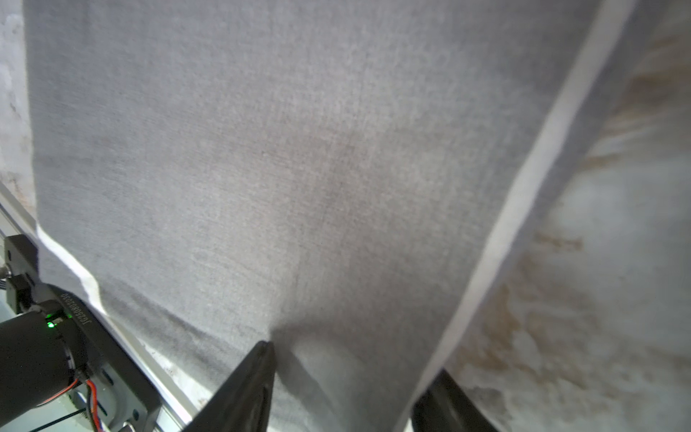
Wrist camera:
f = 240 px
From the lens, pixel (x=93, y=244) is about 11 centimetres away.
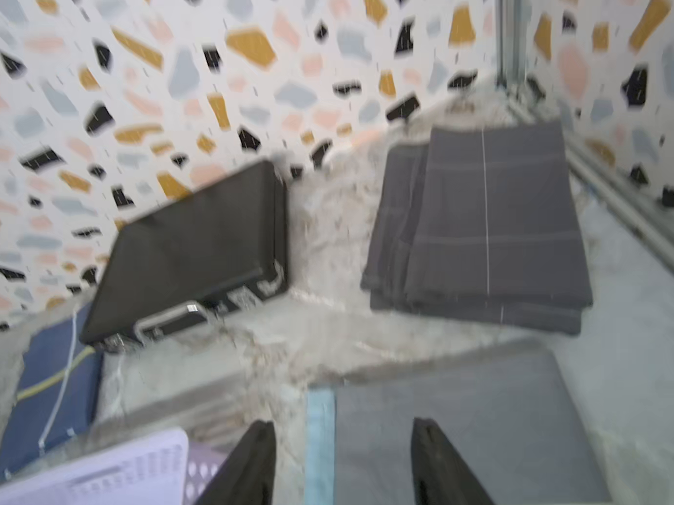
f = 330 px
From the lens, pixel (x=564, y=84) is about 41 centimetres away.
